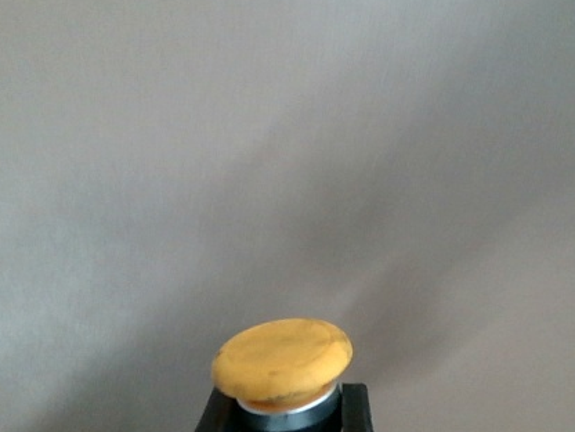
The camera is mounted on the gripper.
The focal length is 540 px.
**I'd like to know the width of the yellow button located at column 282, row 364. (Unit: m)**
About 0.038 m

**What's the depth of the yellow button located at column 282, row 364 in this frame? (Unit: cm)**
About 13.8 cm

